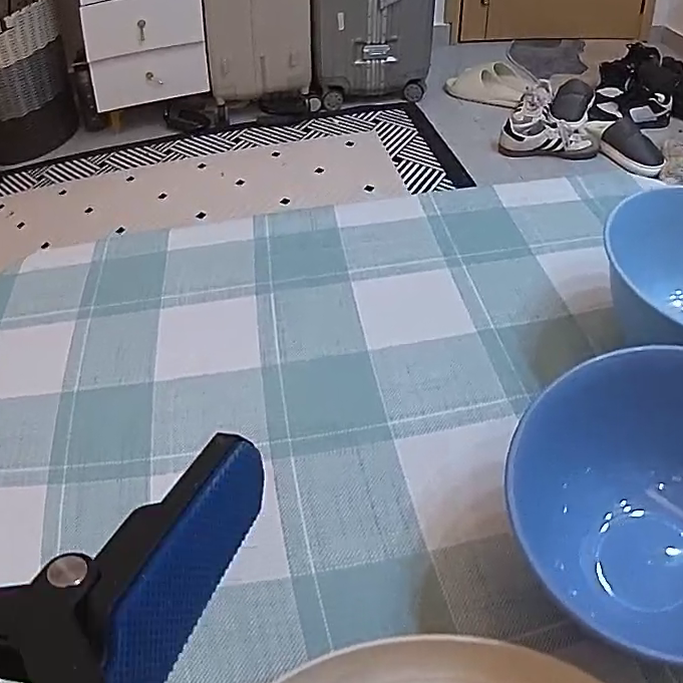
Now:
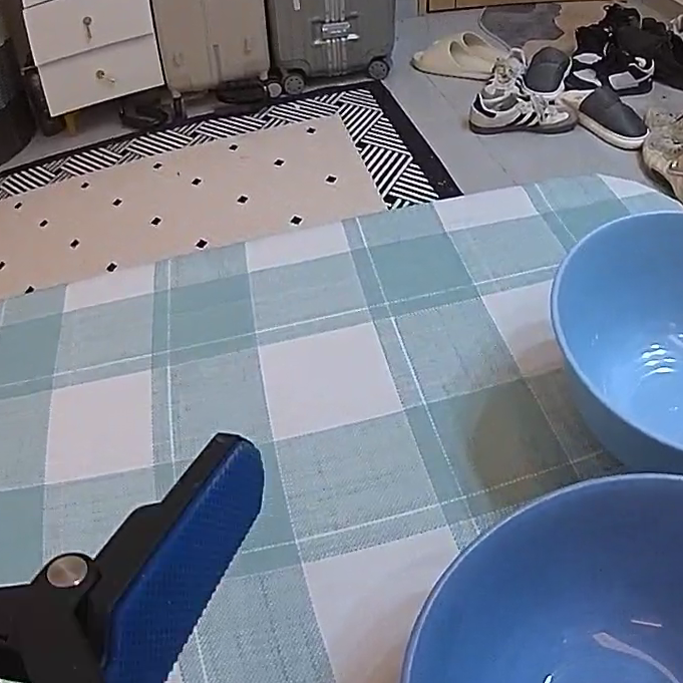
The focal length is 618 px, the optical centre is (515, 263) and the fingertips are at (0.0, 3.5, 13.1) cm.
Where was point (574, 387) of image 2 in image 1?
[616, 315]
